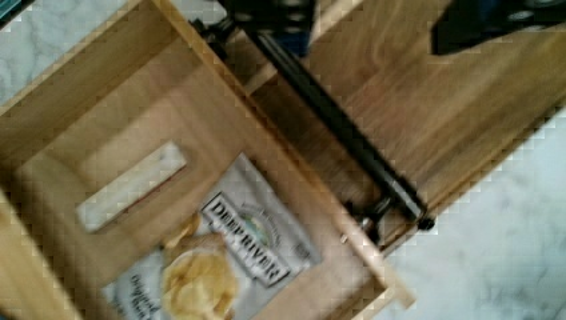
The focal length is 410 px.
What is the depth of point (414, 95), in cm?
43.9
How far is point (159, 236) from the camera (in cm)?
42.8
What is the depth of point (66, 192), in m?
0.444
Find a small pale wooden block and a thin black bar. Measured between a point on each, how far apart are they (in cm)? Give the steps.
Small pale wooden block: pixel (130, 186), depth ≈ 39.9 cm
Thin black bar: pixel (341, 126), depth ≈ 37.0 cm
Gap in the image plane ≈ 20.8 cm
Depth gap = 39.9 − 37.0 = 2.9 cm
Straight-line distance = √(gap in the image plane² + depth gap²) = √(20.8² + 2.9²) = 21.0 cm
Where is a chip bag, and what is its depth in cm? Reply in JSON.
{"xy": [220, 274], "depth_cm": 37.5}
